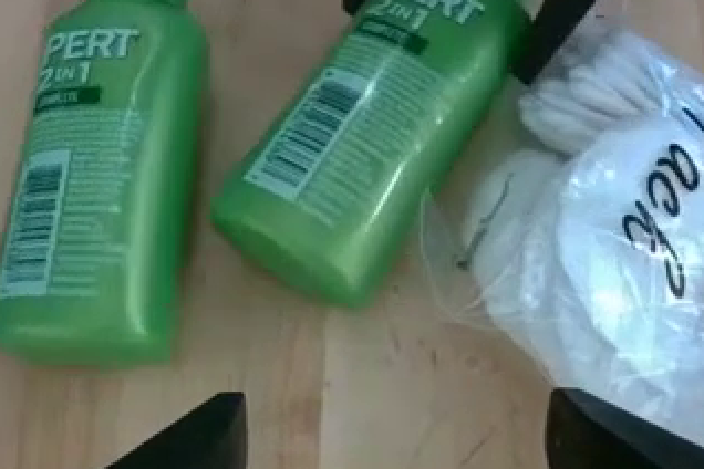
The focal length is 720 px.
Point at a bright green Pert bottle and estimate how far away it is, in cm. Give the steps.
Location: (319, 200)
Edge pixels: (333, 51), (468, 140)
Size in the image = sqrt((468 - 333)**2 + (140 - 51)**2) = 162 px
Physical size ~ 3.4 cm
Distance = focal length * physical size / size in the image = 720 * 3.4 / 162 = 15.1 cm
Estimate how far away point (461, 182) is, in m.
0.168
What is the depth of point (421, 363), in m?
0.156
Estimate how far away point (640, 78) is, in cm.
14.3
